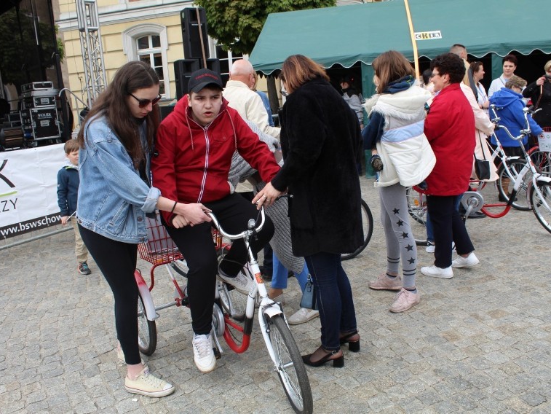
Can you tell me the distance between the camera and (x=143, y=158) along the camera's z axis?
10.5 ft

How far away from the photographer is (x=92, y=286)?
5.56m

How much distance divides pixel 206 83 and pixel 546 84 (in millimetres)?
6932

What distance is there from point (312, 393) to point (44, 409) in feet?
5.33

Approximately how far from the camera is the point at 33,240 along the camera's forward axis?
704cm

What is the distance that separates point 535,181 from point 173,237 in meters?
4.32

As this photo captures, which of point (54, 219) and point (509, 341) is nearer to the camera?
point (509, 341)

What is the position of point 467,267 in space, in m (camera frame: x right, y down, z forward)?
(1.81, 0.57, 5.22)

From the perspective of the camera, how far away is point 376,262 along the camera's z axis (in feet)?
18.5

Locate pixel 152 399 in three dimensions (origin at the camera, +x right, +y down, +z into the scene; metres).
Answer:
(-0.75, 1.17, 3.39)

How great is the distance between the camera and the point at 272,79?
14431 millimetres

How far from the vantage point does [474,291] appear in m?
4.66

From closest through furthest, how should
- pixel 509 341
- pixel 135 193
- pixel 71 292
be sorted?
pixel 135 193 → pixel 509 341 → pixel 71 292

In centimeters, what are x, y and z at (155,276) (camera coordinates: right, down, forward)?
(-123, 71, 570)

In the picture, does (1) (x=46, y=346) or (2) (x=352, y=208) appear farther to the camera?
(1) (x=46, y=346)

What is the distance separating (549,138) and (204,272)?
561 centimetres

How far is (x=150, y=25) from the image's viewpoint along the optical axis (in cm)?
2078

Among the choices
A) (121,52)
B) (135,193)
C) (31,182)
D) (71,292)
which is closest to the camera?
(135,193)

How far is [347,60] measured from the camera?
407 inches

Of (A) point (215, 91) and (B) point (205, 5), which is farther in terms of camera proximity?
(B) point (205, 5)

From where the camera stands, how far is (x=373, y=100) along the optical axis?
4319 mm

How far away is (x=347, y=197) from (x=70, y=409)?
2.09 metres

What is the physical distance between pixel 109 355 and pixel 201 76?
2.15 metres
